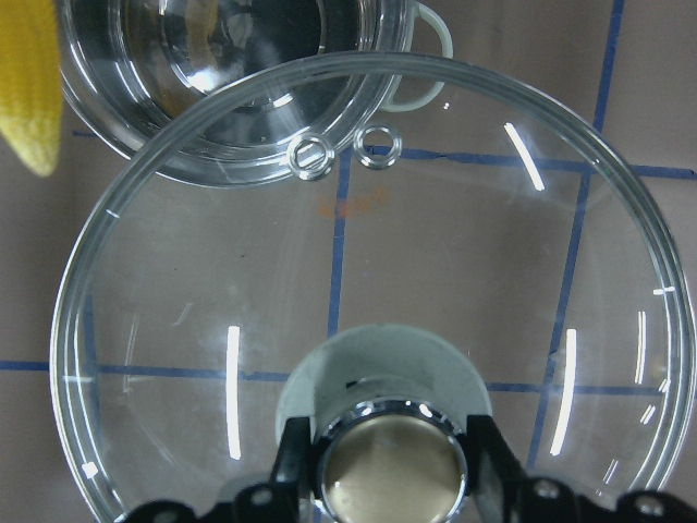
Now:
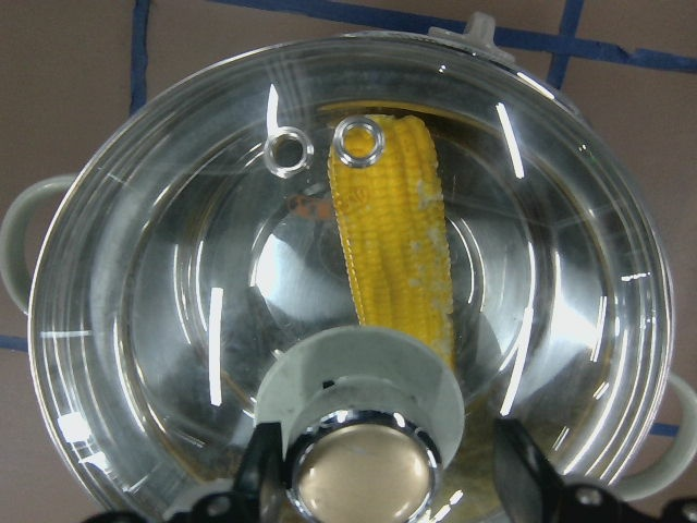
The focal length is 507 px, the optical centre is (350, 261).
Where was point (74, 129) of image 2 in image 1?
out of view
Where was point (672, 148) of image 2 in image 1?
out of view
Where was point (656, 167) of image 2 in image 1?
out of view
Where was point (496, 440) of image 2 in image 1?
on the gripper
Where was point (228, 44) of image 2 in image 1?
out of view
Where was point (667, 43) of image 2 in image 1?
out of view
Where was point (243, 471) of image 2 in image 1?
on the gripper
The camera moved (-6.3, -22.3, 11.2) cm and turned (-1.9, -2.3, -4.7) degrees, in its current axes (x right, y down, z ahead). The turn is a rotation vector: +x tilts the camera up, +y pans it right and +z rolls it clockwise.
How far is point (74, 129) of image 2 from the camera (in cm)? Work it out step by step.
Match in image 1: out of view, so can't triangulate
Depth by eye ≈ 30.8 cm
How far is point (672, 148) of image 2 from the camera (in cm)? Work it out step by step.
Match in image 1: out of view, so can't triangulate
Depth by eye ≈ 30.5 cm
